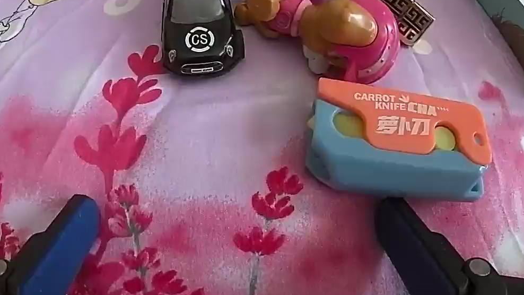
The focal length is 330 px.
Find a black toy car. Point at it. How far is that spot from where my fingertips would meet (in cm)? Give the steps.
Where the fingertips would meet: at (235, 190), depth ≈ 13.1 cm
Black toy car: at (203, 40), depth ≈ 12.6 cm
Forward = object depth − fingertip depth = 12.6 − 13.1 = -0.5 cm
Right of the fingertips ≈ -1.2 cm
Down from the fingertips ≈ -6.0 cm
Straight-line distance = √(forward² + right² + down²) = √((-0.5)² + (-1.2)² + (-6.0)²) = 6.1 cm
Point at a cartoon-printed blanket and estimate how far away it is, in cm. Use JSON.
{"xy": [236, 294], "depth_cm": 8.7}
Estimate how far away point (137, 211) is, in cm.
10.3
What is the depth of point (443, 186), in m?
0.091
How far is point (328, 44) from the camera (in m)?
0.120
